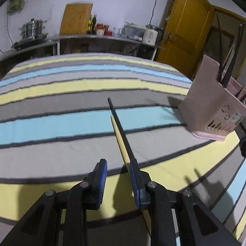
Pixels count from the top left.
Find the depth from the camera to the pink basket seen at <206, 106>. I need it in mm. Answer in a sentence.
Along the camera's viewing axis, the pink basket seen at <206, 106> is 164 mm out.
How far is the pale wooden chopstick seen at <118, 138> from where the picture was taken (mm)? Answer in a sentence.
From the viewpoint of this photo, the pale wooden chopstick seen at <118, 138> is 150 mm away.
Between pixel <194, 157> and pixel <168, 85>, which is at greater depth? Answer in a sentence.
Between pixel <194, 157> and pixel <168, 85>, the object deeper in the scene is pixel <168, 85>.
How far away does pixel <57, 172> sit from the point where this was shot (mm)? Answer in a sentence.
In this image, the depth of pixel <57, 172> is roughly 103 mm.
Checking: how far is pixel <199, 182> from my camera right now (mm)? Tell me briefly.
The camera is separated from pixel <199, 182> by 126 mm.
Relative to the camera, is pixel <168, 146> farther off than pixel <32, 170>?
Yes.
